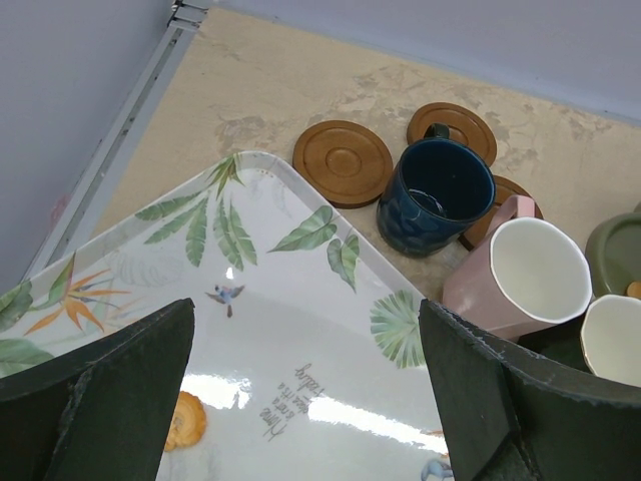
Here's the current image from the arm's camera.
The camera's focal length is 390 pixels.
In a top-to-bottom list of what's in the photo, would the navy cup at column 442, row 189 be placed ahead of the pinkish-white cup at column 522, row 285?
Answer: yes
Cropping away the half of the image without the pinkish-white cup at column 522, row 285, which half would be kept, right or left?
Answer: right
